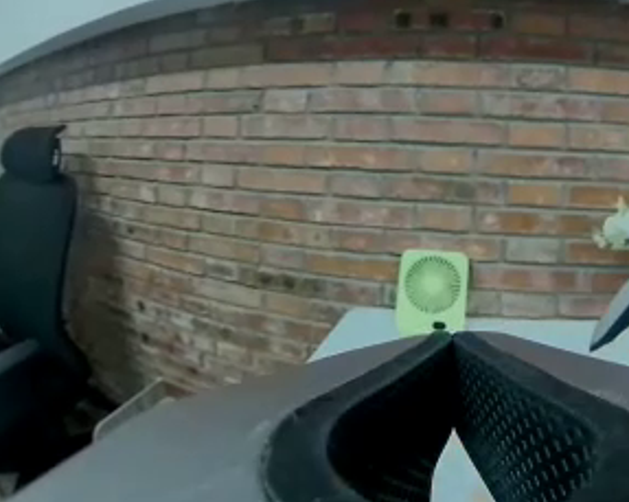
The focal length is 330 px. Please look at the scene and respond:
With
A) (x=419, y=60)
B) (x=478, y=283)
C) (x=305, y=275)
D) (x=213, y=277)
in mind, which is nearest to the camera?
(x=419, y=60)

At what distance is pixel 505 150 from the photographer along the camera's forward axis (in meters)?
0.53

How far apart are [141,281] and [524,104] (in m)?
1.16

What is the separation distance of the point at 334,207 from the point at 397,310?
9.85 inches

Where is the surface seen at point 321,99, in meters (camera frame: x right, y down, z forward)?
(0.000, -0.314, 0.671)

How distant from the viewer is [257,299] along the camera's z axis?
87.8 centimetres

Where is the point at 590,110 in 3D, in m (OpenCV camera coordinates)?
(0.496, -0.247, 0.428)

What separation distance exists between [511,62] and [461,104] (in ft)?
0.43

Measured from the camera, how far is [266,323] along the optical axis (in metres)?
0.89

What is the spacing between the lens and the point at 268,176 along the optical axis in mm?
774

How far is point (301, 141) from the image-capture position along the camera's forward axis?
0.72 m

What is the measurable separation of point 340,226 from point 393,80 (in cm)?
32.6

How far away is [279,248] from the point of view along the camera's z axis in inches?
31.82

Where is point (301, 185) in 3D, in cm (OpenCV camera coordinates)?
(-3.2, -14.1, 74.1)

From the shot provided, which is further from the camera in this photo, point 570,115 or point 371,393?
point 570,115

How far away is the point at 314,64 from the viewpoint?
659mm

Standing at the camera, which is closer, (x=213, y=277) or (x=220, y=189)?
(x=220, y=189)

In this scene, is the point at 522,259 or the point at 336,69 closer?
the point at 522,259

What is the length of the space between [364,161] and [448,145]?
0.571 feet

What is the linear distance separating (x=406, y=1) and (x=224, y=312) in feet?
2.85

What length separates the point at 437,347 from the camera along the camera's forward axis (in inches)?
4.04

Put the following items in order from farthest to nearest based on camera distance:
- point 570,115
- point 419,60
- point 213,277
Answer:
1. point 213,277
2. point 419,60
3. point 570,115

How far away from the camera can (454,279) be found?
603mm
